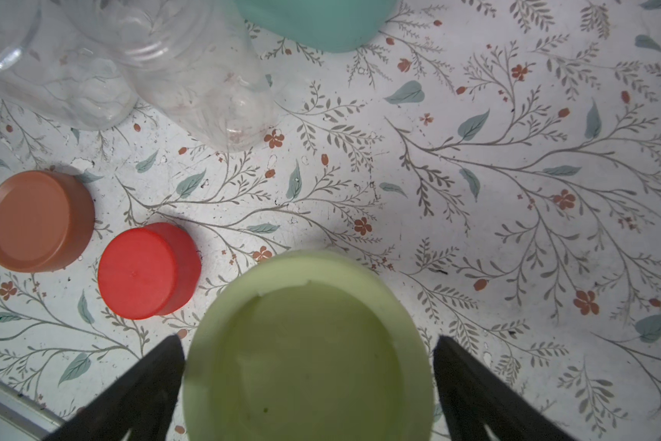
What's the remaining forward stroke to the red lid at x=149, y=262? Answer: approx. 9.4 cm
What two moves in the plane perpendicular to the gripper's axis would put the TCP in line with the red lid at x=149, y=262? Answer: 12.3 cm to the left / 3.6 cm down
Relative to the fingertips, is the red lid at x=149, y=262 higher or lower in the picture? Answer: higher
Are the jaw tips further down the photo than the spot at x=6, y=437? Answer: no
